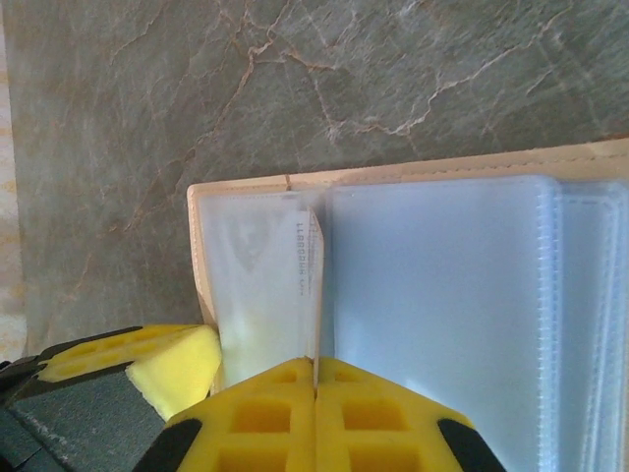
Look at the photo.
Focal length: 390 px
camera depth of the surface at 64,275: 33.4 cm.
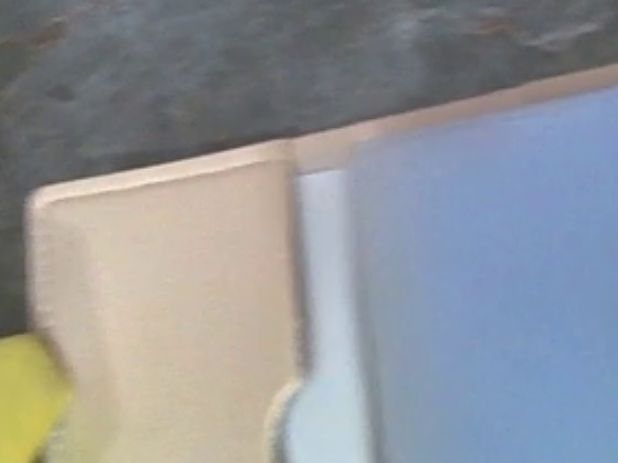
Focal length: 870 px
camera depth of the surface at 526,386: 11.7 cm.
